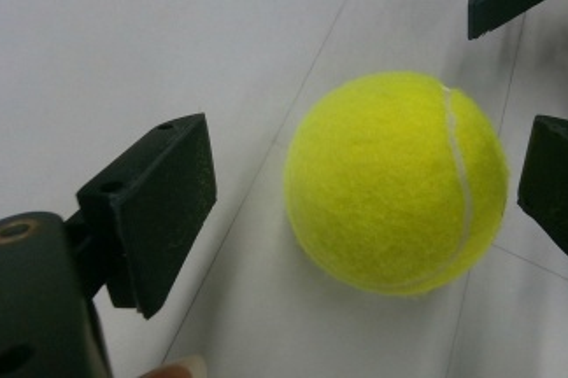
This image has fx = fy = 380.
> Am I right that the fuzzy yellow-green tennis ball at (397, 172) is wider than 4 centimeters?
Yes
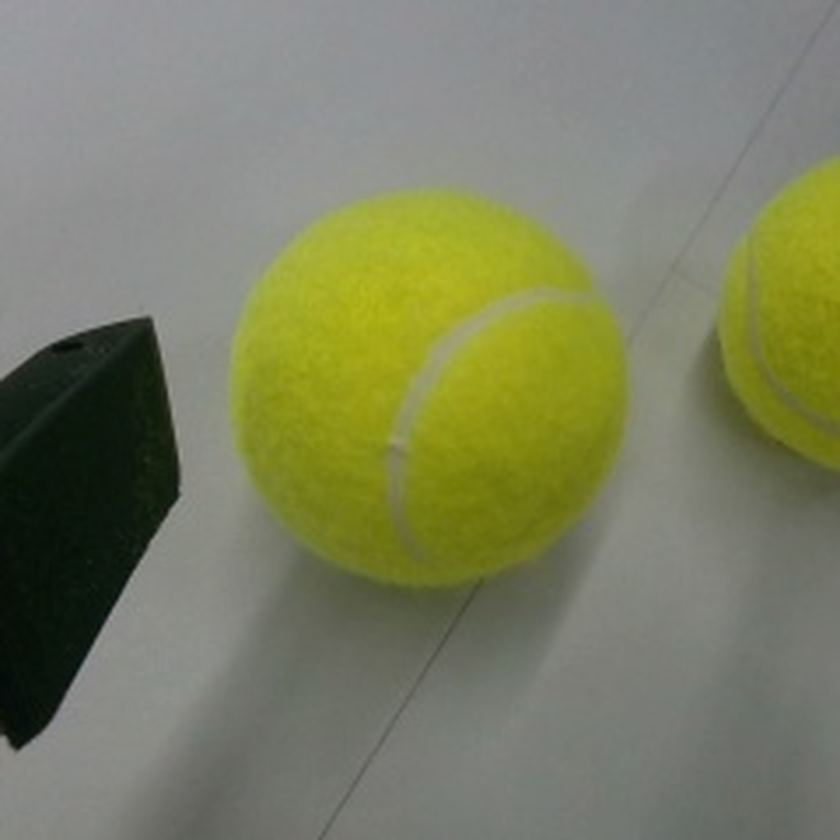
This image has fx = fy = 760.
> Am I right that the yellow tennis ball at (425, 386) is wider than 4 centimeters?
Yes
